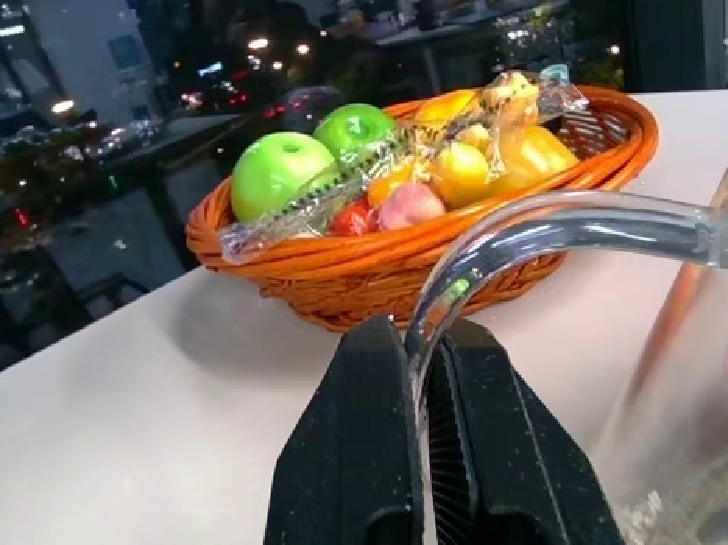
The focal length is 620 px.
**Question:** Looking at this photo, what's the depth of the point at (569, 108) in millimeters? Roughly is fine.
**Answer:** Approx. 309 millimetres

**Question:** Could you check if the point at (381, 189) is closer to the camera than 200 millimetres? (Y/N)
**Answer:** N

**Question:** Tell me the distance between the camera and the point at (630, 234). I need it in millimeters. Roughly is fine.
**Answer:** Approx. 80 millimetres

**Question:** The point at (170, 312): more than 1000 millimetres from the lens or not? (Y/N)
**Answer:** N

**Question:** Please report the distance between the lens and the point at (596, 134). I need it in millimeters. Roughly is fine.
**Answer:** Approx. 370 millimetres

**Question:** Which is the more distant of the point at (530, 229) and the point at (468, 165)?
**Answer:** The point at (468, 165)

**Question:** How far is it from the point at (170, 312) over to the point at (569, 108) in millimeters? Roughly is fine.
**Answer:** Approx. 305 millimetres

